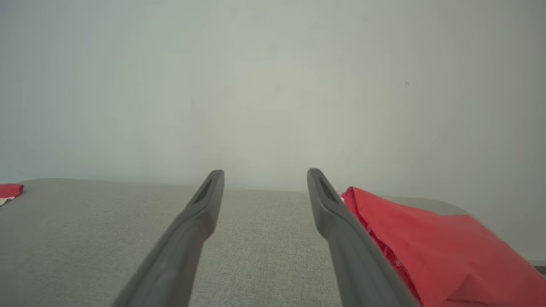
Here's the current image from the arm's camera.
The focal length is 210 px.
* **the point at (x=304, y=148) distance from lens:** 51.9 cm
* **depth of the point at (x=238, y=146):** 54.2 cm
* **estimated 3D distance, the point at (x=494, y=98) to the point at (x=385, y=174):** 27.1 cm
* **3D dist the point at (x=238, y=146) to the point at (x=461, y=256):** 46.6 cm
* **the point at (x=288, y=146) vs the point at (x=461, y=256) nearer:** the point at (x=461, y=256)
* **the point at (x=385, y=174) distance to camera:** 51.5 cm
